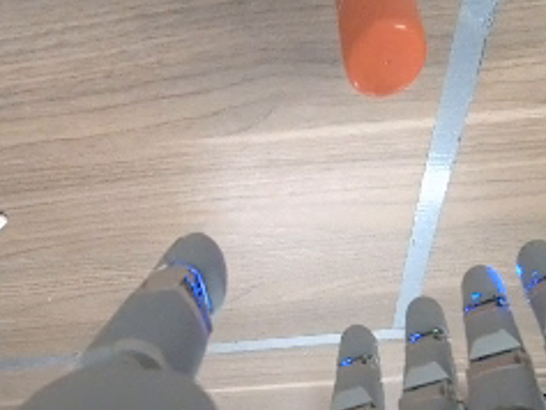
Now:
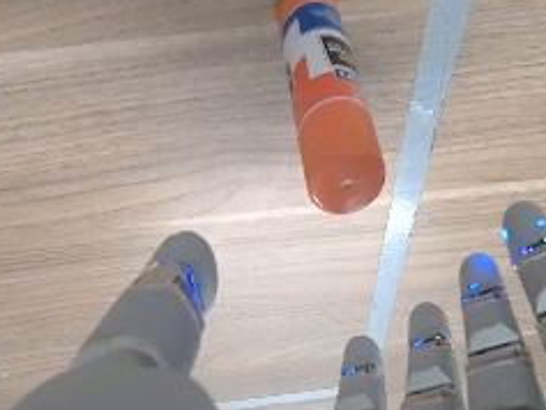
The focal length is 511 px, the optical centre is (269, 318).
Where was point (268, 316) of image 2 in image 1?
[304, 248]
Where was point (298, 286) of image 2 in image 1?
[335, 216]
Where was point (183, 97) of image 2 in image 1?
[225, 0]
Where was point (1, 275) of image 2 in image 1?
[47, 191]
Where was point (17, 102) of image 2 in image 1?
[63, 3]
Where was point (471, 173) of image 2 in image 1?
[521, 93]
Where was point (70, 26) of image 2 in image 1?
out of view
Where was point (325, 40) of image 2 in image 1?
out of view
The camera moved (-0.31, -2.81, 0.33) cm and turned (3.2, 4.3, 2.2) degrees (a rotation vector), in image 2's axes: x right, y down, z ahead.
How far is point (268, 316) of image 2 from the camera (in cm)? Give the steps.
Same point in image 1: (304, 248)
Lens distortion: small, but non-square pixels can throw off triangulation
Estimated depth ~ 40.6 cm
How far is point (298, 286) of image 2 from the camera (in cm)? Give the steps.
Same point in image 1: (335, 216)
Lens distortion: small, but non-square pixels can throw off triangulation
Estimated depth ~ 37.9 cm
